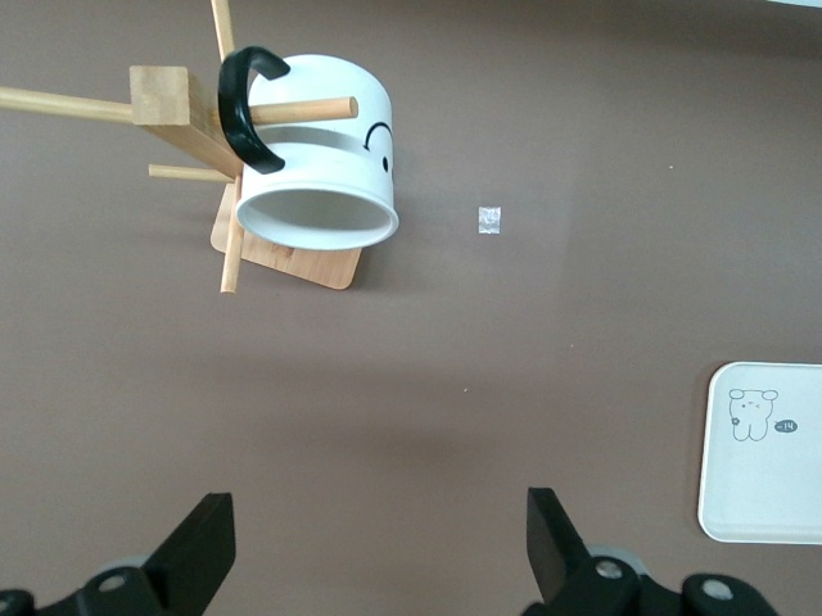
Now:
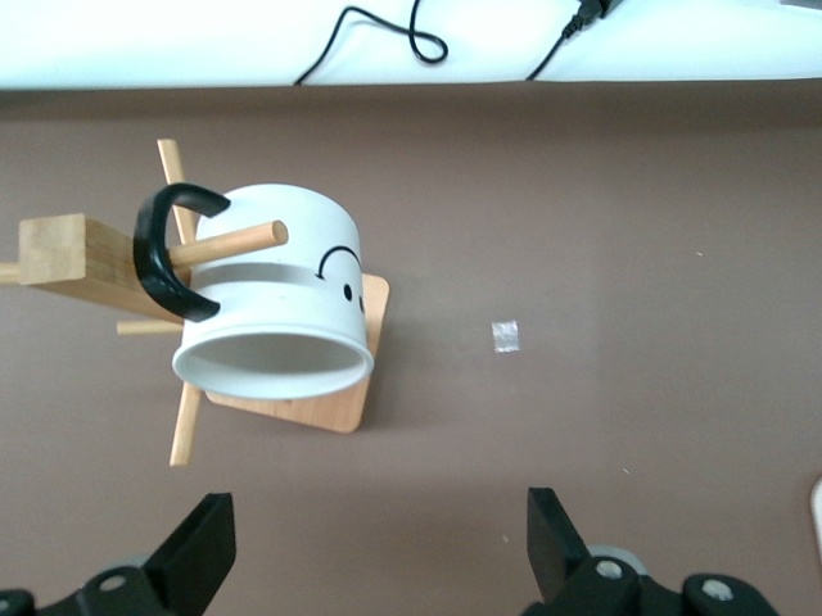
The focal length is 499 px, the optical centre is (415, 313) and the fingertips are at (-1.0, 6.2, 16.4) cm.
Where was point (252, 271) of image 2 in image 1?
[311, 135]
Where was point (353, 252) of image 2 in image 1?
[390, 129]
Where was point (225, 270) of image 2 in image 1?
[286, 130]
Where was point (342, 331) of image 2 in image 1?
[382, 197]
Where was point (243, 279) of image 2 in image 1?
[304, 141]
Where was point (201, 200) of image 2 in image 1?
[268, 64]
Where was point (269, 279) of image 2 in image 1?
[326, 144]
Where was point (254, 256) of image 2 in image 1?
[322, 123]
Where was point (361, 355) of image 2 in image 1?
[391, 219]
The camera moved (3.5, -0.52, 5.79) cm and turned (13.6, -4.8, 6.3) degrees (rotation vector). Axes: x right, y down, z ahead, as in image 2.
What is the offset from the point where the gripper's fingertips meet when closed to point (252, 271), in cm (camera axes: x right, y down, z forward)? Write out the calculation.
Match in image 1: (311, 135)
Lens distortion: small
Corrected for the turn = (311, 135) rotated by (-13.6, 4.8, -6.3) degrees = (347, 271)
Disparity in x = 347 - 252 = 95 px
Pixels from centre = 347 - 415 = -68 px
Depth = (focal length * move right - pixels from centre * move ahead) / disparity = (499 * 3.5 - (-68) * 5.79) / 95 = (1746.5 - (-393.72)) / 95 = 2140.22 / 95 = 22.5 cm
Right of the camera = (x - centre x) * depth / focal length = (252 - 415) * 22.5 / 499 = -7.3 cm
Down from the camera = (y - centre y) * depth / focal length = (271 - 313) * 22.5 / 499 = -1.9 cm
Offset = (right, down, depth) - fingertips = (-7.3, -1.9, 22.5) - (-1.0, 6.2, 16.4) = (-6.3, -8.1, 6.1) cm
Between the fingers? no
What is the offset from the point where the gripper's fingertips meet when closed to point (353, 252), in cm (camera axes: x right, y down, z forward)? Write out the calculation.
Match in image 1: (390, 129)
Lens distortion: small
Corrected for the turn = (390, 129) rotated by (-13.6, 4.8, -6.3) degrees = (420, 256)
Disparity in x = 420 - 353 = 67 px
Pixels from centre = 420 - 415 = 5 px
Depth = (focal length * move right - pixels from centre * move ahead) / disparity = (499 * 3.5 - 5 * 5.79) / 67 = (1746.5 - 28.95) / 67 = 1717.55 / 67 = 25.6 cm
Right of the camera = (x - centre x) * depth / focal length = (353 - 415) * 25.6 / 499 = -3.2 cm
Down from the camera = (y - centre y) * depth / focal length = (252 - 313) * 25.6 / 499 = -3.1 cm
Offset = (right, down, depth) - fingertips = (-3.2, -3.1, 25.6) - (-1.0, 6.2, 16.4) = (-2.2, -9.3, 9.2) cm
Between the fingers? no
